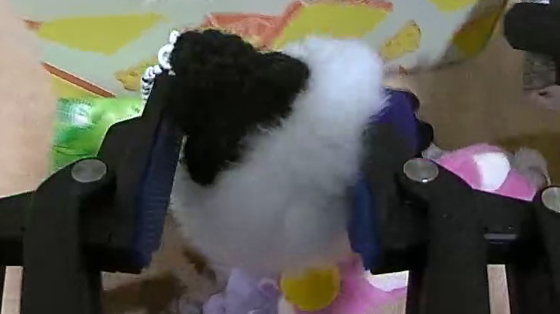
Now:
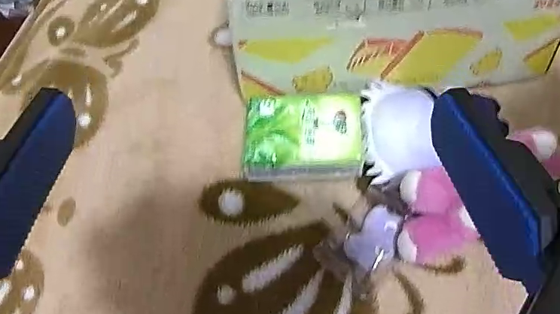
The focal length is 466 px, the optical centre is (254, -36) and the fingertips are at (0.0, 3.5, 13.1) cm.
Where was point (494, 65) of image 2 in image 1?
[409, 47]
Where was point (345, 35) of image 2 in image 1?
[180, 10]
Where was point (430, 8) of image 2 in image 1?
out of view
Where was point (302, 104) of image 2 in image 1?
[127, 109]
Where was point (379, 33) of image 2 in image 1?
[232, 5]
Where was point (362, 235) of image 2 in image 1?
[227, 294]
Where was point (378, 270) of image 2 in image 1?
out of view
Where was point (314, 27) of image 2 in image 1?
out of view
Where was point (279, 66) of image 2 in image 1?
[91, 57]
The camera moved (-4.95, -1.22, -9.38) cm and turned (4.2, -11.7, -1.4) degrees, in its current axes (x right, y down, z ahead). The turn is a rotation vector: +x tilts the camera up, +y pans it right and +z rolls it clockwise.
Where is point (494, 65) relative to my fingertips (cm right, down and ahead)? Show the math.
Same point in image 1: (409, 47)
Lens distortion: too large to triangulate
Depth ≈ 30.1 cm
Right of the camera ≈ 17.5 cm
Down from the camera ≈ 7.4 cm
Offset = (right, down, depth) − fingertips = (17.5, 7.4, 30.1) − (0.0, 3.5, 13.1) = (17.5, 3.9, 17.0) cm
Would closing now pinch that exact spot? no
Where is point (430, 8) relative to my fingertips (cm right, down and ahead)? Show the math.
Same point in image 1: out of view, so can't triangulate
Depth ≈ 26.8 cm
Right of the camera ≈ 10.7 cm
Down from the camera ≈ 2.7 cm
Offset = (right, down, depth) − fingertips = (10.7, 2.7, 26.8) − (0.0, 3.5, 13.1) = (10.7, -0.8, 13.7) cm
Would closing now pinch that exact spot? no
